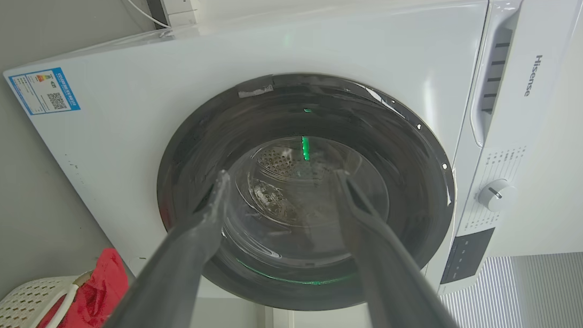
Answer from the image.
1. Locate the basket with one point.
(5, 314)
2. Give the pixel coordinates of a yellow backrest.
No yellow backrest visible
